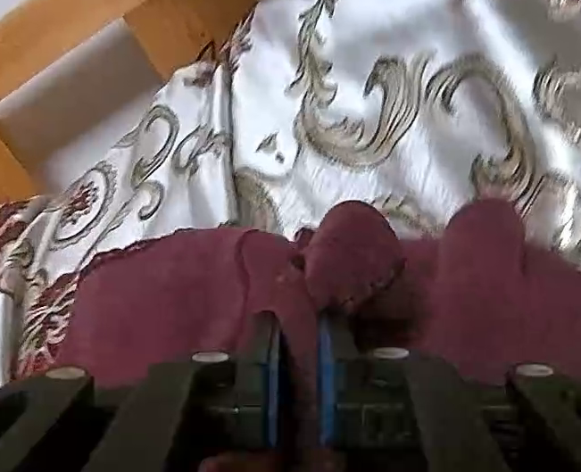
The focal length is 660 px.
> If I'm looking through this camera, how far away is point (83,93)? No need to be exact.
52 cm
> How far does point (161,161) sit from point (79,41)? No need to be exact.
15 cm
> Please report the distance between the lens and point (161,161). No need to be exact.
42 cm
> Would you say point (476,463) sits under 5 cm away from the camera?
No
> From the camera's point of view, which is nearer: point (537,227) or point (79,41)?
Point (537,227)
